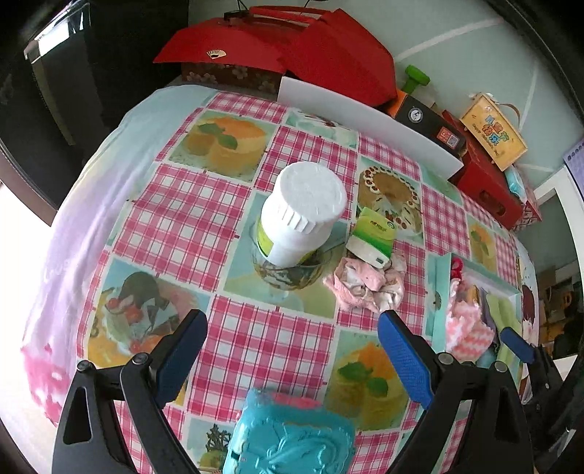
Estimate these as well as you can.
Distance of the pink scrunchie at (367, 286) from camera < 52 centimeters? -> yes
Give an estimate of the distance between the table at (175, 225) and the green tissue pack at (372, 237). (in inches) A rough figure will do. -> Somewhere around 8 inches.
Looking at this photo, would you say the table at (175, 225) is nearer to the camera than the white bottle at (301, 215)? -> no
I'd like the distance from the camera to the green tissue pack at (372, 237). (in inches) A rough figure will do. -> It's about 8 inches away.
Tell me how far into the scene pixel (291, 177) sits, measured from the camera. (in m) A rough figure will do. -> It's about 0.14 meters away.
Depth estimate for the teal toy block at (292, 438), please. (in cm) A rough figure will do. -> Looks like 10 centimeters.
